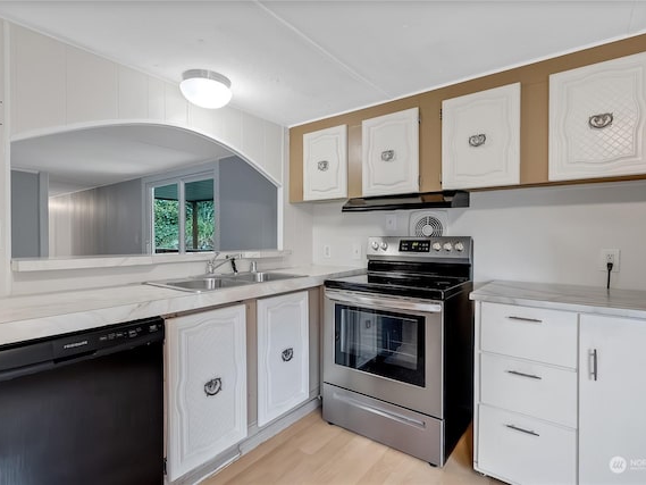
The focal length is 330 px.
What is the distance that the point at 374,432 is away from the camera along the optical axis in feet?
6.35

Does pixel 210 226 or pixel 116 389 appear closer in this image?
pixel 116 389

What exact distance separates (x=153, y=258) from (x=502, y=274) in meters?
2.13

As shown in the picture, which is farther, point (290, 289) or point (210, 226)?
point (210, 226)

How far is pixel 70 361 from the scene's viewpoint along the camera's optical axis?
116 centimetres

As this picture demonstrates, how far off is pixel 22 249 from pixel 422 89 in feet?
7.64

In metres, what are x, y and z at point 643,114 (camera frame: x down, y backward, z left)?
(-0.57, -1.44, -1.42)

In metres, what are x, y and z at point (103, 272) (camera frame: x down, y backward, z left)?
(0.16, -1.80, 1.16)

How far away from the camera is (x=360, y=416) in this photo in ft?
6.53

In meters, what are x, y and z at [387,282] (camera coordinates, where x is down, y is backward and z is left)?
(0.25, -2.10, -0.41)

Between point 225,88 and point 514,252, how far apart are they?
78.0 inches

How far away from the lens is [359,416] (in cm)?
200

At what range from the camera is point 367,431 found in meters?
1.96

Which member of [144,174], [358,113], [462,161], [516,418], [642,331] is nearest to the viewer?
[642,331]

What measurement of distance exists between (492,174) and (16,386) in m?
2.22

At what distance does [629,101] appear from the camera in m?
1.47

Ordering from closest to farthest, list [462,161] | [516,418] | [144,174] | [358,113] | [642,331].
[642,331] → [516,418] → [462,161] → [358,113] → [144,174]

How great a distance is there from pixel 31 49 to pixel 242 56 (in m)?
0.91

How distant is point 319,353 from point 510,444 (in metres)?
1.18

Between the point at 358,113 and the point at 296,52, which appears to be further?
the point at 358,113

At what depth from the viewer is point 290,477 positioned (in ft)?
5.44

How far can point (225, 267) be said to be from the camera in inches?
94.5

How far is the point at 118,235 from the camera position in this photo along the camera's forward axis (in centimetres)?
271
